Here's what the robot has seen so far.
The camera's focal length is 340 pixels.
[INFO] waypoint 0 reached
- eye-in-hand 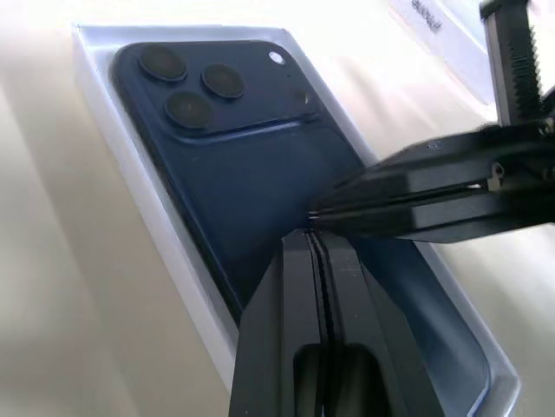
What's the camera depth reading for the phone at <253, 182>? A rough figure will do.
11 cm.
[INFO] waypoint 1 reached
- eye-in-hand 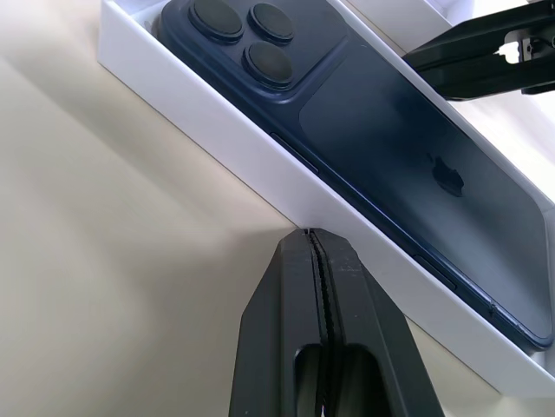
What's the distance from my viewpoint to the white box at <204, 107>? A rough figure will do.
9 cm.
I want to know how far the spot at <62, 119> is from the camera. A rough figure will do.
9 cm.
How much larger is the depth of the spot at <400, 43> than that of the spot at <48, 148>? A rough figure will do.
11 cm.
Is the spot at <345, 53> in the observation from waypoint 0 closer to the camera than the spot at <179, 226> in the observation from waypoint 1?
No.
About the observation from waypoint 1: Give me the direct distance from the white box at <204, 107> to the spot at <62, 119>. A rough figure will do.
4 cm.
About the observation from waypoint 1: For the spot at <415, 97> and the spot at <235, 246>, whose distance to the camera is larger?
The spot at <415, 97>.
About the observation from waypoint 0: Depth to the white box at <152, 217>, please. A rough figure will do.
10 cm.
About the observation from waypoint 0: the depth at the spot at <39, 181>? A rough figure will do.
10 cm.
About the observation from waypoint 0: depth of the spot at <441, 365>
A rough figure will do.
11 cm.
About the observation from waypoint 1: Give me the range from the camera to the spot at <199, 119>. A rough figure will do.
9 cm.
